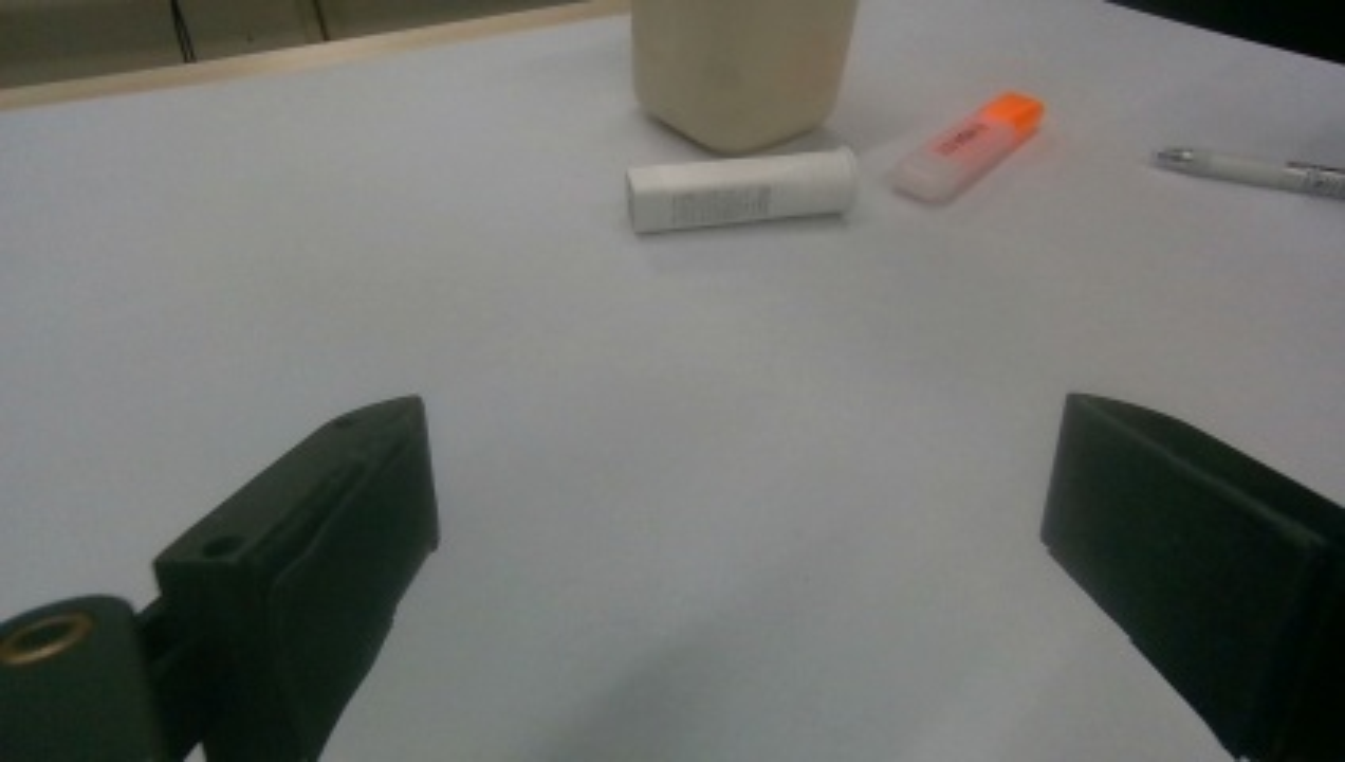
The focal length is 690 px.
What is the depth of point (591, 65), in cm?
38.4
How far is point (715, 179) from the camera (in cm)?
25.8
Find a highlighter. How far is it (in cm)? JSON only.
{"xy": [981, 138], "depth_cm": 31.2}
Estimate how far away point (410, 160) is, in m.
0.30
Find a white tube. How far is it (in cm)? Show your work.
Location: (731, 192)
Edges: (629, 201), (853, 181)
Size in pixels = sqrt((853 - 629)^2 + (201 - 181)^2) = 225 px
Real size ≈ 8.8 cm
Distance = focal length * real size / size in pixels = 690 * 8.8 / 225 = 27.0 cm
